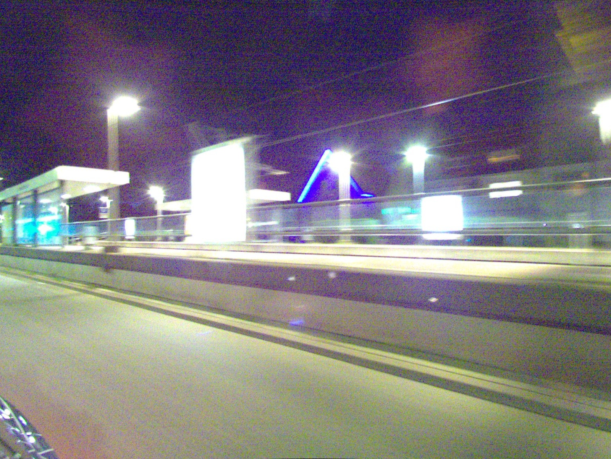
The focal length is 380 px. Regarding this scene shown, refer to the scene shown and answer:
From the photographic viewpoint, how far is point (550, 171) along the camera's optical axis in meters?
29.3

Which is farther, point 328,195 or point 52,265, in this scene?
point 328,195

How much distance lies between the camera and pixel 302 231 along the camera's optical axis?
5.76 m

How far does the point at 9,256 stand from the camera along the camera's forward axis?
718 inches

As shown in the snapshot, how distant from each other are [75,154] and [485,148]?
190 ft

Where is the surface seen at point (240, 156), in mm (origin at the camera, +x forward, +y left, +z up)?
(6807, 1143, 1262)

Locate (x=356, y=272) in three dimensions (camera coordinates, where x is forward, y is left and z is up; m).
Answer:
(4.85, -0.66, -0.53)

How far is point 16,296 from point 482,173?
32.4 meters

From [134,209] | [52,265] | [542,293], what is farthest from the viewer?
[134,209]

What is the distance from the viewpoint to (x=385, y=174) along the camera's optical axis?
54.0 m

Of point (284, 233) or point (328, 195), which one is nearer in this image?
point (284, 233)

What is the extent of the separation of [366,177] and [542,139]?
19179 millimetres

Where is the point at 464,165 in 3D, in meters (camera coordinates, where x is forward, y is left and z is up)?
(34.83, -14.75, 5.80)

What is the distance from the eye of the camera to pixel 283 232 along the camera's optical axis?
238 inches

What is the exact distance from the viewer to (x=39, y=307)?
8312mm

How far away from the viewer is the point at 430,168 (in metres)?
37.1

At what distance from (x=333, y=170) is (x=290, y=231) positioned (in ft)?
136

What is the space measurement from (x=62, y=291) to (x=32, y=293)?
2.32ft

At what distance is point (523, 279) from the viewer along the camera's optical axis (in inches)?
141

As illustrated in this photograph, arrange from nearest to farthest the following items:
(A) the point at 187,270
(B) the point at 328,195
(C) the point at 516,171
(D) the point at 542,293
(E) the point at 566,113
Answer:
1. (D) the point at 542,293
2. (E) the point at 566,113
3. (A) the point at 187,270
4. (C) the point at 516,171
5. (B) the point at 328,195

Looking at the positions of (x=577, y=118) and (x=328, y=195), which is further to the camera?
(x=328, y=195)

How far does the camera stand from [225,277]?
22.0 ft

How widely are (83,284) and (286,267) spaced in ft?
28.5
